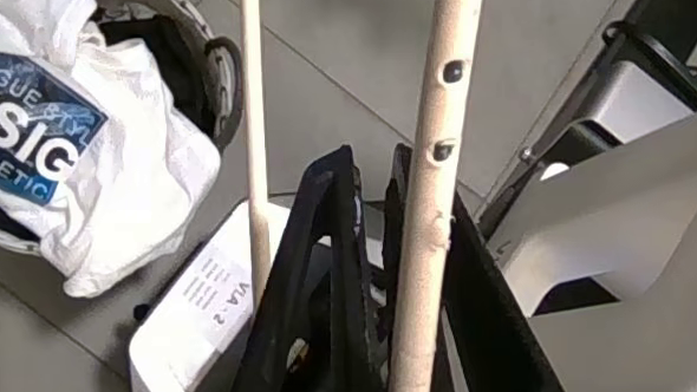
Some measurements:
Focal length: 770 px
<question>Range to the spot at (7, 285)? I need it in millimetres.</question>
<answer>around 1119 mm</answer>
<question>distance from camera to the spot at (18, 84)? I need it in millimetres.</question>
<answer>around 779 mm</answer>
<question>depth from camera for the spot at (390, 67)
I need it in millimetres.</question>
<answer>around 1384 mm</answer>
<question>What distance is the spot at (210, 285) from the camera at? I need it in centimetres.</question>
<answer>around 95.5 cm</answer>
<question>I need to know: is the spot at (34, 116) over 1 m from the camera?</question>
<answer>no</answer>
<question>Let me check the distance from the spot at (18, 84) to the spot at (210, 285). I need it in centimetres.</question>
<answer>around 33.4 cm</answer>
